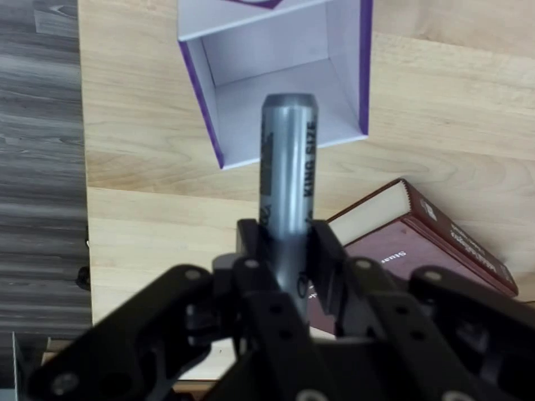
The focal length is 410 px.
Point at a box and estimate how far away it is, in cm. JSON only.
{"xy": [269, 44], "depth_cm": 26.2}
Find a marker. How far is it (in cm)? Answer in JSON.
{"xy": [290, 175], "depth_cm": 14.8}
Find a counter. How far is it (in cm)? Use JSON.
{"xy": [149, 152], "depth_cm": 32.8}
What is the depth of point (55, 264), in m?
2.050
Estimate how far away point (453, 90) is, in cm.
29.8
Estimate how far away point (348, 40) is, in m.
0.207
